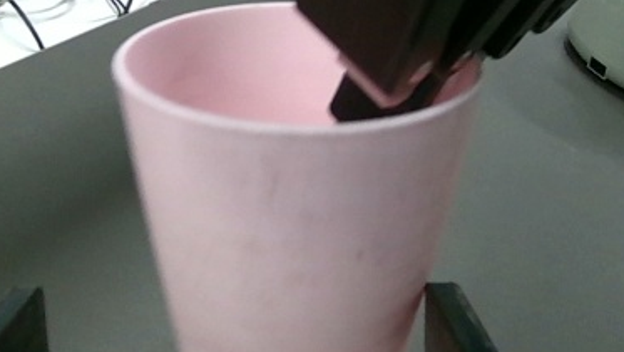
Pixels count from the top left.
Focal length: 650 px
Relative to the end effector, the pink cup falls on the right.
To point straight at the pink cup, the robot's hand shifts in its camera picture up.
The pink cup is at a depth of 135 millimetres.
